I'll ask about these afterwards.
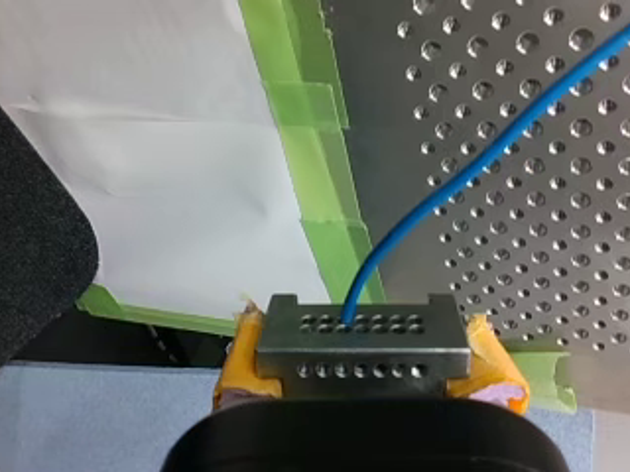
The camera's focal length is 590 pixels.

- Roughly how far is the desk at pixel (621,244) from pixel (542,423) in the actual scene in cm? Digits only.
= 20.4
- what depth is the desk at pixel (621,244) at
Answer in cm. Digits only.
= 28.6
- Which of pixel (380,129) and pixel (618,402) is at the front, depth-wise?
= pixel (380,129)
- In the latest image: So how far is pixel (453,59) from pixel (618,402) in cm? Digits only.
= 25.6
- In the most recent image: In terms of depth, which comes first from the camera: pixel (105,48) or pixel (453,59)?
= pixel (453,59)
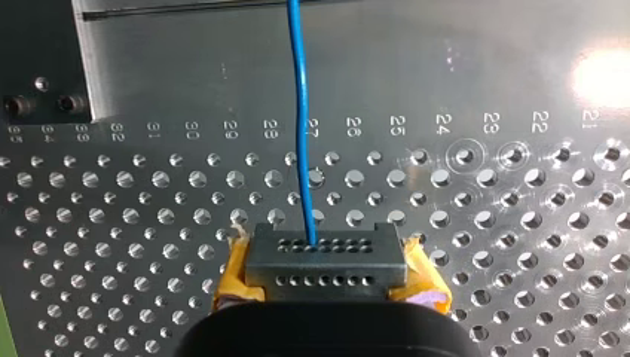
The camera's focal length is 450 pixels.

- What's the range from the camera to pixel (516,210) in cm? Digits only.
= 20.6
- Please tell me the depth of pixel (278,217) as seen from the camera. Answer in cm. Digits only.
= 22.7
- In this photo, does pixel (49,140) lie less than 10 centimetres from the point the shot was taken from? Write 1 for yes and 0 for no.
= 0
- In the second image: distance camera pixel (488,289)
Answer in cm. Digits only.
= 21.9
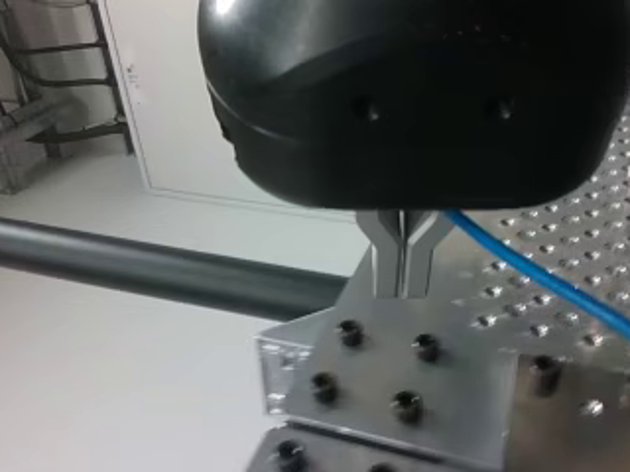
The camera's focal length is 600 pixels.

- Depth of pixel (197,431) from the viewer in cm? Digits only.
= 108.9
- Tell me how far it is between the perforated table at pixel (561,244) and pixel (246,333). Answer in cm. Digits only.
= 107.3
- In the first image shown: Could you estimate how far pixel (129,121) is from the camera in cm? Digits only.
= 38.7
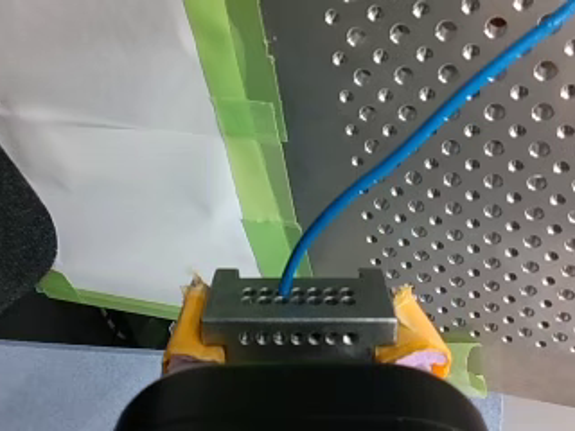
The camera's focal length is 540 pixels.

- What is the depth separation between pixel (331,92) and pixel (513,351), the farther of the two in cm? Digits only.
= 8.5
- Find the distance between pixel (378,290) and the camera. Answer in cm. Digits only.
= 12.4
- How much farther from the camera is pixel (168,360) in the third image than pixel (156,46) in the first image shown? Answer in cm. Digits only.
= 91.8
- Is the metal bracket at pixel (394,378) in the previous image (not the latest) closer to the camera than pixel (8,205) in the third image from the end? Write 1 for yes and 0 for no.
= 1
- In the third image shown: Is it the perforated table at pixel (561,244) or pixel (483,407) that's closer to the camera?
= pixel (483,407)
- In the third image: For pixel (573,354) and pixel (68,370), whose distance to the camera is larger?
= pixel (68,370)
